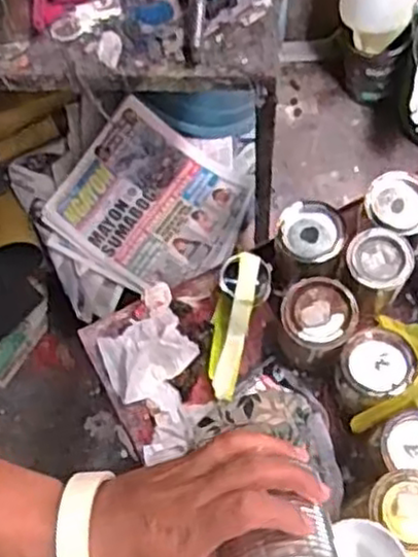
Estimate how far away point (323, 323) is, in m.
0.692
